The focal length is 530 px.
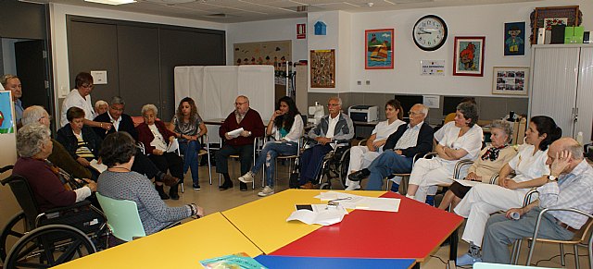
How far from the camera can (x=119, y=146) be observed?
334 cm

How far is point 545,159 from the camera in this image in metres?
4.16

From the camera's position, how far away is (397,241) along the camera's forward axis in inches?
107

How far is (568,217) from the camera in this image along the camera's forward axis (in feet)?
11.5

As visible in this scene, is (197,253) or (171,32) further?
(171,32)

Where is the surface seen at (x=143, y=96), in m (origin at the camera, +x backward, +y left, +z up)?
(-8.80, 2.57, 0.64)

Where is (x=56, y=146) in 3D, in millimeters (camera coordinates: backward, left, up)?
(-4816, 2201, -110)

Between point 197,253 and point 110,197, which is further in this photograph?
point 110,197

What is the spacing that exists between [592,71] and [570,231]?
3730 millimetres

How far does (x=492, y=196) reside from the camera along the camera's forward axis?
4148 millimetres

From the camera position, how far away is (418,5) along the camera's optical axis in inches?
301

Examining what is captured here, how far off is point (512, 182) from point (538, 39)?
3.23 meters

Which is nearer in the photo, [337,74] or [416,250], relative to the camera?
[416,250]

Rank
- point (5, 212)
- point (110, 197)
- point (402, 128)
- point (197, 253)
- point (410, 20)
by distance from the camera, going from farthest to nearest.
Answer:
point (410, 20)
point (402, 128)
point (5, 212)
point (110, 197)
point (197, 253)

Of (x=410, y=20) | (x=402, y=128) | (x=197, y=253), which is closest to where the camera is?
(x=197, y=253)

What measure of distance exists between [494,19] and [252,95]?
149 inches

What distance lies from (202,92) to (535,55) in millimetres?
5188

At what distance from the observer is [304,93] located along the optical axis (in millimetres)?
8953

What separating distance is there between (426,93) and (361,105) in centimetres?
101

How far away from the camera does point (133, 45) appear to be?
8.57m

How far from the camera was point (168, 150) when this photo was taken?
262 inches

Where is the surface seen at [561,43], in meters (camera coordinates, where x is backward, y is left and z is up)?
(-6.58, -3.31, 1.14)

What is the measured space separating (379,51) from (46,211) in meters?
5.90
